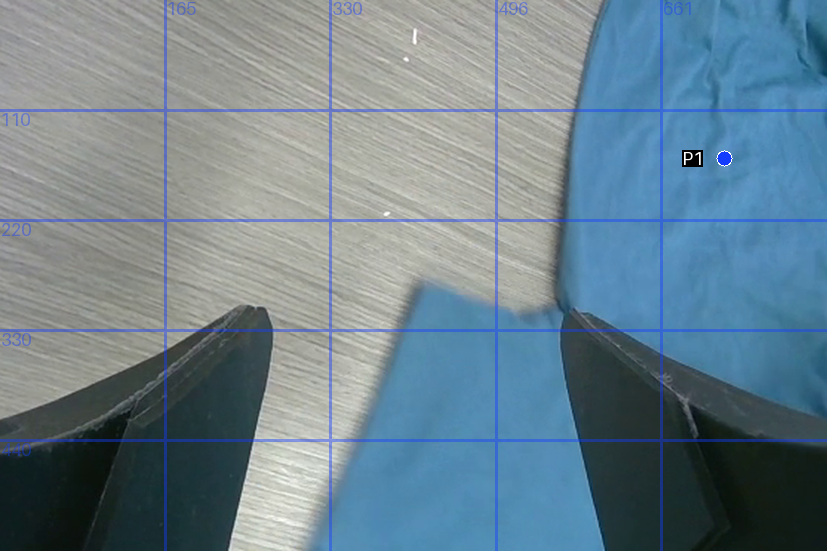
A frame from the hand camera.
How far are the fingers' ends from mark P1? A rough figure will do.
38 centimetres

